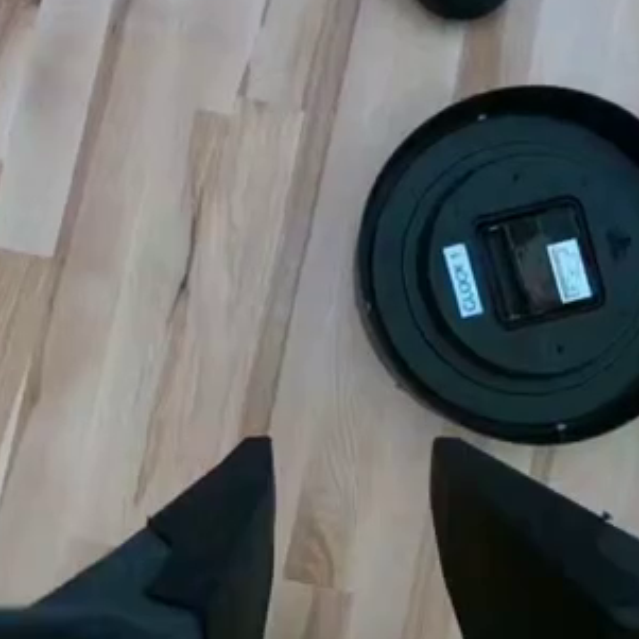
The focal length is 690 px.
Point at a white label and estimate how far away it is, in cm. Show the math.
Location: (567, 262)
Endpoints: (561, 243), (578, 301)
Span in the image = √((578 - 561)² + (301 - 243)²) = 60 px
Real span ≈ 3.4 cm
Depth = focal length × real span / span in the image = 690 × 3.4 / 60 = 39.1 cm
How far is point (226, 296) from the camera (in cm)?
41.8
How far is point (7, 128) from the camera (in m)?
0.42
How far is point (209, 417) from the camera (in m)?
0.41
